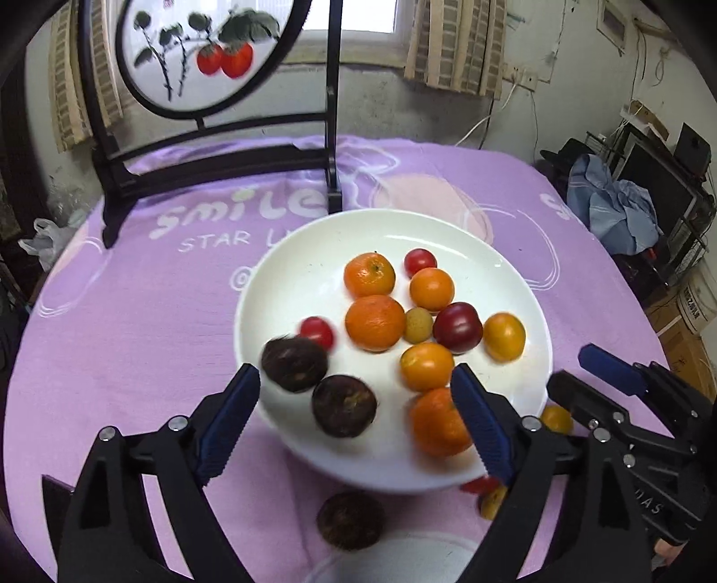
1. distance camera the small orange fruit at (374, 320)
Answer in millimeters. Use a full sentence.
The small orange fruit at (374, 320) appears at a camera distance of 189 mm.
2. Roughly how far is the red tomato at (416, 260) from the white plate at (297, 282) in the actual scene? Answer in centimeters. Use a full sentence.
The segment joining the red tomato at (416, 260) and the white plate at (297, 282) has a length of 11 cm.
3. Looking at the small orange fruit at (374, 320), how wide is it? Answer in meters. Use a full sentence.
The physical width of the small orange fruit at (374, 320) comes out to 0.04 m.
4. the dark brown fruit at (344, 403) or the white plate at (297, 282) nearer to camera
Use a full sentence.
Out of the dark brown fruit at (344, 403) and the white plate at (297, 282), closest to the camera is the dark brown fruit.
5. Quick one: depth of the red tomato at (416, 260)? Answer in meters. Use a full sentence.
Relative to the camera, the red tomato at (416, 260) sits at a depth of 0.24 m.
